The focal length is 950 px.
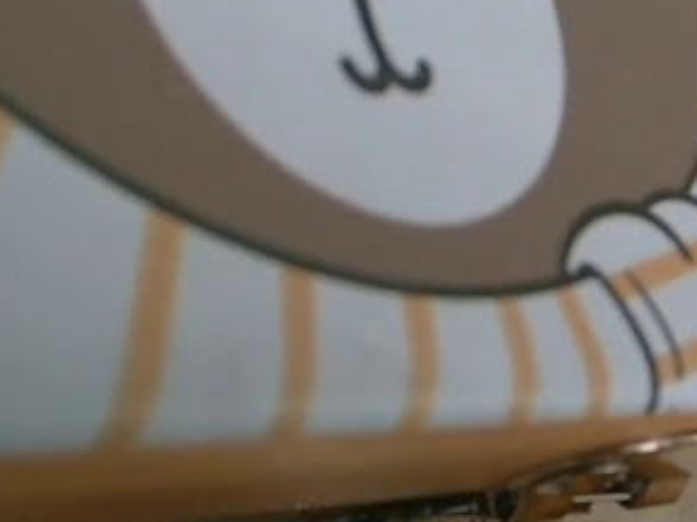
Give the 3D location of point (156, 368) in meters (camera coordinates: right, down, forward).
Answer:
(-0.007, 0.004, 0.034)

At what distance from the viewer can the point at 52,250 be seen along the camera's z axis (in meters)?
0.034

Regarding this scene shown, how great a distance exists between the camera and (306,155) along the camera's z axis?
0.040 meters

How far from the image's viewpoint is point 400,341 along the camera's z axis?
0.038m

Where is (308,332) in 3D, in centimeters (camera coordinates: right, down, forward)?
(-0.1, 0.3, 3.7)

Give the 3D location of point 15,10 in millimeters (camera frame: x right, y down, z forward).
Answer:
(-12, -9, 36)

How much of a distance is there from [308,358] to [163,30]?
0.048 ft

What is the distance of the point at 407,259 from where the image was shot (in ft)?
0.131

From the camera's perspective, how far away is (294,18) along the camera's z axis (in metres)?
0.042

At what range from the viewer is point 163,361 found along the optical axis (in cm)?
3.4

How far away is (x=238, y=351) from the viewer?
3.6cm

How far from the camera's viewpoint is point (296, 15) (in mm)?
42

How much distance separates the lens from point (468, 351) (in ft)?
0.129
